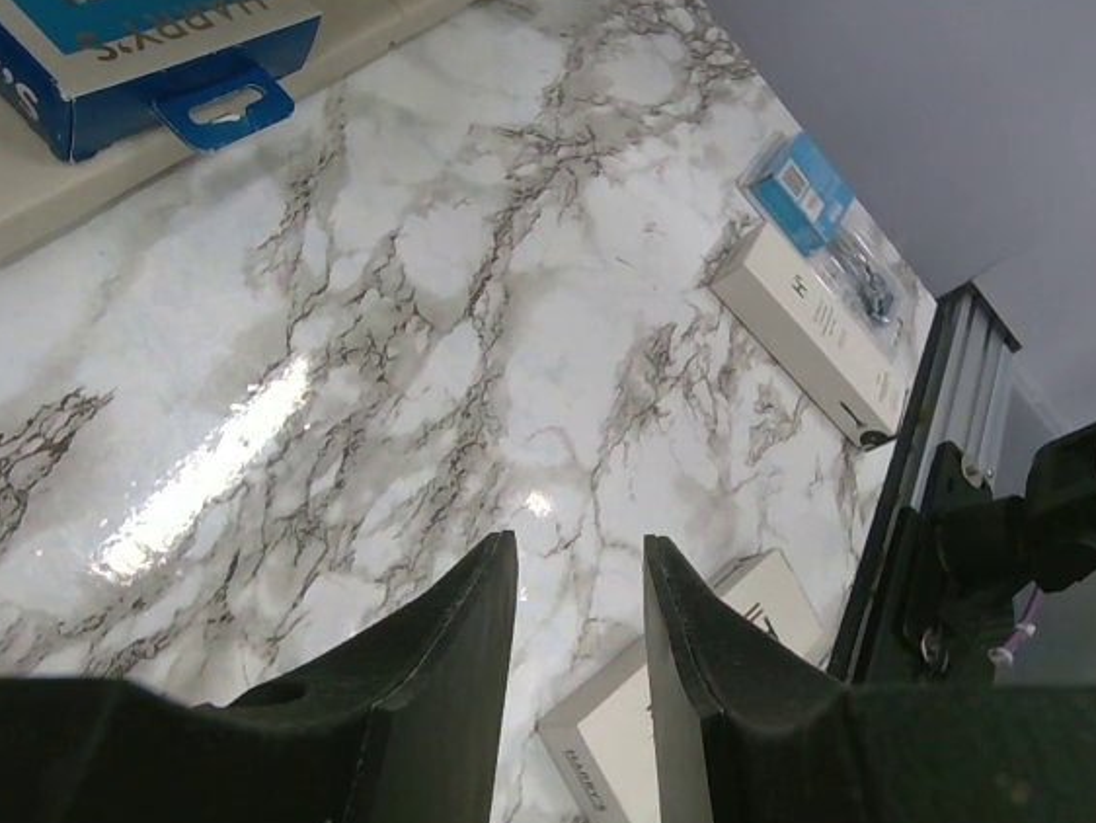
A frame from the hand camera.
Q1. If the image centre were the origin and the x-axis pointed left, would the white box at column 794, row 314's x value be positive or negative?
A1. negative

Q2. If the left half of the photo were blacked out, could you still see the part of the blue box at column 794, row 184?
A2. yes

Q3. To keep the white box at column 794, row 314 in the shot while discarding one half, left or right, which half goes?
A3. left

